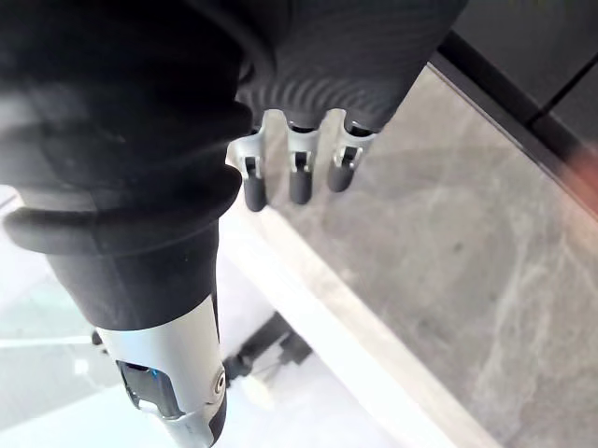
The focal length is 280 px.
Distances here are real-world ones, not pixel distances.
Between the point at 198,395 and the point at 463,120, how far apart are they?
228mm

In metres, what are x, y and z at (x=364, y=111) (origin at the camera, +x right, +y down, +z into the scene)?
(0.026, -0.043, 0.099)

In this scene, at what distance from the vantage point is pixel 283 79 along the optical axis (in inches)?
3.12

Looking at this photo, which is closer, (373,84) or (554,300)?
(373,84)

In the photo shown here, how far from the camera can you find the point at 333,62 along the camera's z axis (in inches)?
2.89

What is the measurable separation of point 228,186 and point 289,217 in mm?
122

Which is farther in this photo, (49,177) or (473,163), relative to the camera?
(473,163)

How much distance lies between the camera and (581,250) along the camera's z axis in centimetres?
18.3

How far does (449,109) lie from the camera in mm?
201

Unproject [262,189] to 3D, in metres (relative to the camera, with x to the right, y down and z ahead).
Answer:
(-0.017, -0.028, 0.177)

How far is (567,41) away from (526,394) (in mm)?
269

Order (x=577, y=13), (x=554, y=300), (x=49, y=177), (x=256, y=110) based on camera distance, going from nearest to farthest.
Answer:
(x=49, y=177) < (x=256, y=110) < (x=554, y=300) < (x=577, y=13)

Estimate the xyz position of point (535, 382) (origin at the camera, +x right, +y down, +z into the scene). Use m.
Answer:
(0.138, 0.083, 0.157)

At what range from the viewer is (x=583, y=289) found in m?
0.174

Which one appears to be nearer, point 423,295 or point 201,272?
point 201,272

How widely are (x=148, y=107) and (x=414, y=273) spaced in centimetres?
16.9

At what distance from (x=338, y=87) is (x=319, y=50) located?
0.016 metres

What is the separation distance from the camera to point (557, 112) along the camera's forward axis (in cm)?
20.0

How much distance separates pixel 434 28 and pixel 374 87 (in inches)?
0.80

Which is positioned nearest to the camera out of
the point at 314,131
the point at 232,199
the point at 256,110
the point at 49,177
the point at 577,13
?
the point at 49,177

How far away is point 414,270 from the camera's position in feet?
0.572

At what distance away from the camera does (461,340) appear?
0.163 meters

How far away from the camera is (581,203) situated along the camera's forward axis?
18.6 cm
